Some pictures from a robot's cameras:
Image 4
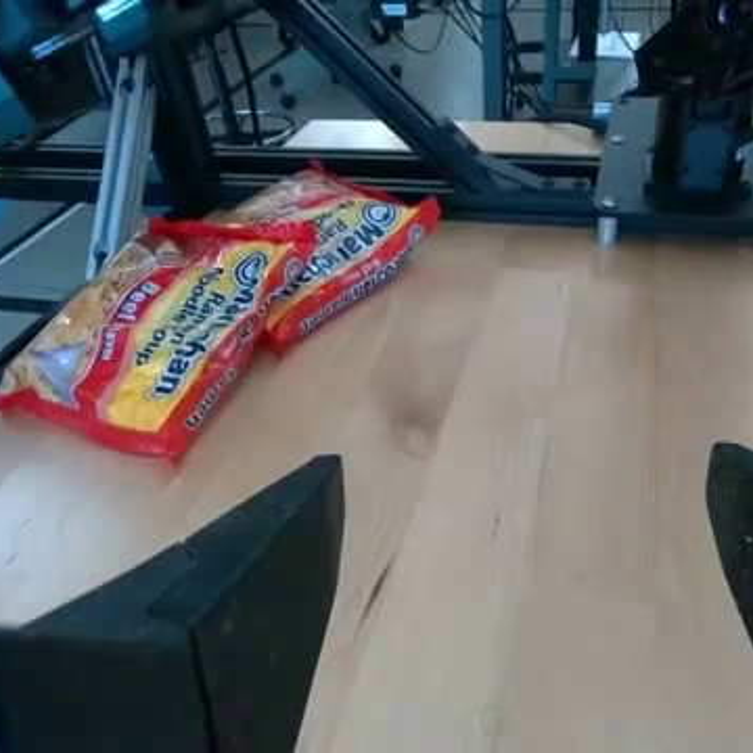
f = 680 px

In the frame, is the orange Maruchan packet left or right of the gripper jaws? left
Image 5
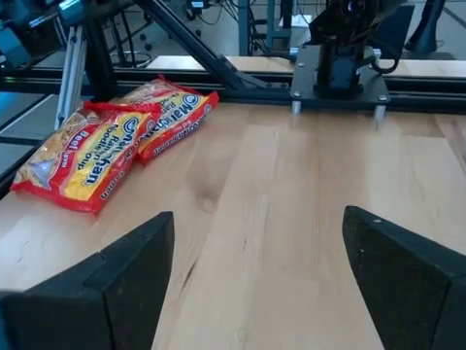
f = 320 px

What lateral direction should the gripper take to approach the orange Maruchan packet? left
